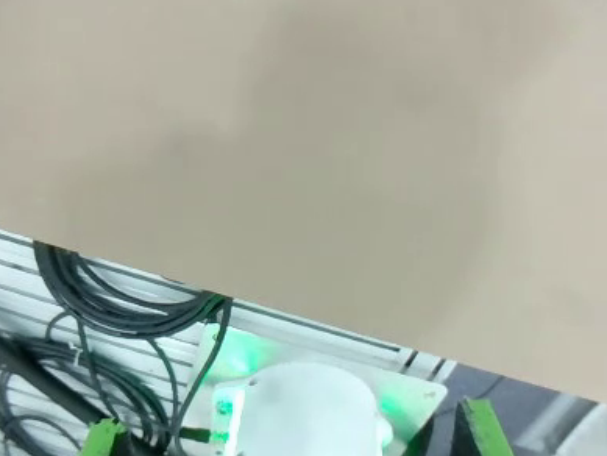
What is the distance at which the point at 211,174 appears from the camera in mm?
276

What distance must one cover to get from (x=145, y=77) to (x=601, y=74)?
20.9cm

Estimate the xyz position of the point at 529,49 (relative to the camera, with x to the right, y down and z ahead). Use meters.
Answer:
(0.098, -0.079, 0.226)

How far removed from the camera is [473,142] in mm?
250

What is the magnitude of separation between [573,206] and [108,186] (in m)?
0.23

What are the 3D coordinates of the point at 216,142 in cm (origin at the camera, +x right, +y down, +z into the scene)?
(-4.1, -4.1, 26.8)

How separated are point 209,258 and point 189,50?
10.9 centimetres

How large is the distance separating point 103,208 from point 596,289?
26.6 cm

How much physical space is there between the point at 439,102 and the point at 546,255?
0.10 m

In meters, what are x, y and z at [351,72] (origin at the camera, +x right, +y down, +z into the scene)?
(0.022, -0.068, 0.244)

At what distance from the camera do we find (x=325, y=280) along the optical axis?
0.29 m

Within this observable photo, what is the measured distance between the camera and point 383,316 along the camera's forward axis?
299 millimetres

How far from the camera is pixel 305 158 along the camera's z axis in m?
0.27

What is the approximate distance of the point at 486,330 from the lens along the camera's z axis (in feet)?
0.96

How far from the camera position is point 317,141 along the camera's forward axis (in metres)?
0.26

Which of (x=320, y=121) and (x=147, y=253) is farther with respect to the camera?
(x=147, y=253)

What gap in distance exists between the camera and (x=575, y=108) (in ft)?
0.77

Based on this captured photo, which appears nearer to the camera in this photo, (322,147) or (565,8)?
(565,8)

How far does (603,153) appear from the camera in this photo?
0.790 feet

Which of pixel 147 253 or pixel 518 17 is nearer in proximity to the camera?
pixel 518 17

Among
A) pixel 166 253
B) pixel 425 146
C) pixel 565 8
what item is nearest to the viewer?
pixel 565 8

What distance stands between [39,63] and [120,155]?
6.5 centimetres

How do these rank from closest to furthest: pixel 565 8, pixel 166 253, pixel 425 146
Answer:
pixel 565 8 → pixel 425 146 → pixel 166 253
